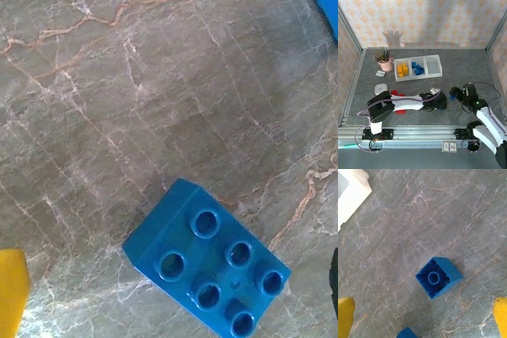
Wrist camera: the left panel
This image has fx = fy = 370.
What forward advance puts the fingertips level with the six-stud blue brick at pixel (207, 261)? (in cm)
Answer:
1.7
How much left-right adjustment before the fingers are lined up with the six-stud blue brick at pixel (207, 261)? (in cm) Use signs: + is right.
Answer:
1.0
